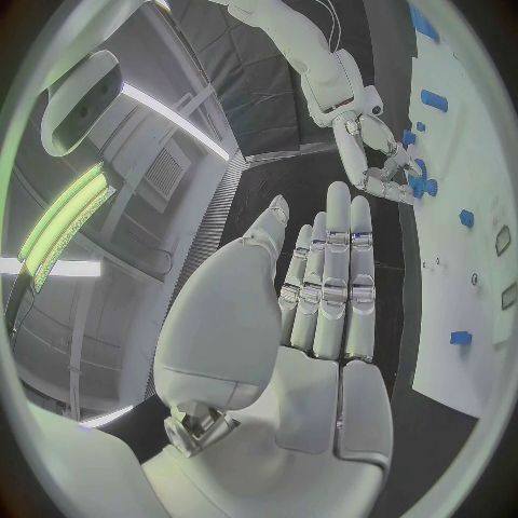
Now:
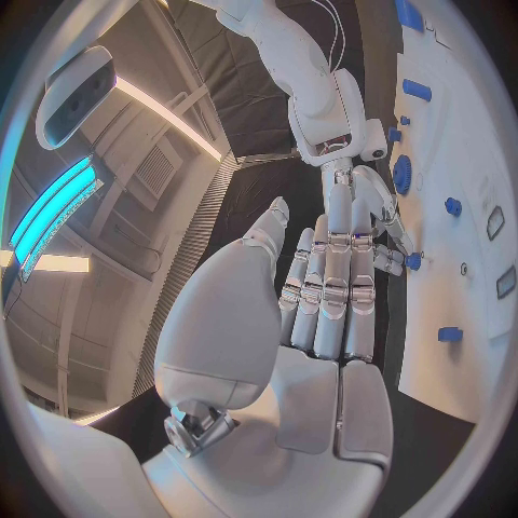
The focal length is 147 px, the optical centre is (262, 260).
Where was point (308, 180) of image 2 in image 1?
[318, 177]
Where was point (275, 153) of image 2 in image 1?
[284, 151]
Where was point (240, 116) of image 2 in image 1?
[247, 115]
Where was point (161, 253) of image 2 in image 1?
[172, 254]
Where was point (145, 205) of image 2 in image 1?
[155, 207]
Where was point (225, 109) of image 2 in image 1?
[232, 109]
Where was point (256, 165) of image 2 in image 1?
[265, 164]
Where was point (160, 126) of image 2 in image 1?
[167, 129]
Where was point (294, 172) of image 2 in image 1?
[303, 169]
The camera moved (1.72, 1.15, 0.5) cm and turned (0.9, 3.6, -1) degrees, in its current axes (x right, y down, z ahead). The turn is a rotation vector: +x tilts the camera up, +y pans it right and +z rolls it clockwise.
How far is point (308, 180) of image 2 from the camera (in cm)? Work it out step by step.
Same point in image 1: (318, 177)
Lens distortion: too large to triangulate
Depth by eye ≈ 98.5 cm
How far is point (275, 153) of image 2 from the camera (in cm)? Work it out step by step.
Same point in image 1: (284, 151)
Lens distortion: too large to triangulate
Depth by eye ≈ 123.7 cm
